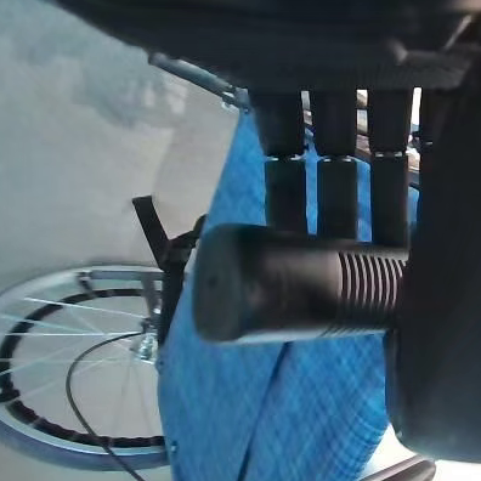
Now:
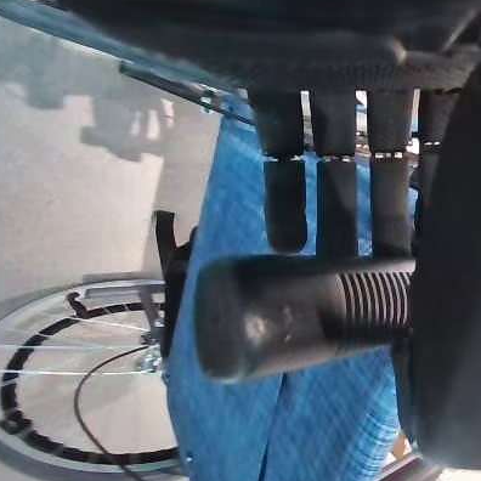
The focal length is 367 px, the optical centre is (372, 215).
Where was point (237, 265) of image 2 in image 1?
on the gripper
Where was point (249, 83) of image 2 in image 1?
on the gripper
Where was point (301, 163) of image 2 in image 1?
on the gripper
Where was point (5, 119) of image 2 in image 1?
[192, 137]
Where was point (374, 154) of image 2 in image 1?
on the gripper
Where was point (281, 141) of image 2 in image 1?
on the gripper
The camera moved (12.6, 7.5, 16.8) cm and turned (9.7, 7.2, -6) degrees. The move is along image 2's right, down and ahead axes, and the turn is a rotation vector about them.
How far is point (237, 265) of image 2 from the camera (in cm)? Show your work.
In image 1: it moves with the camera, so can't triangulate
Depth by eye ≈ 9.4 cm
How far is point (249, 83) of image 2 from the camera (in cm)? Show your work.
In image 1: it moves with the camera, so can't triangulate
Depth by eye ≈ 7.5 cm
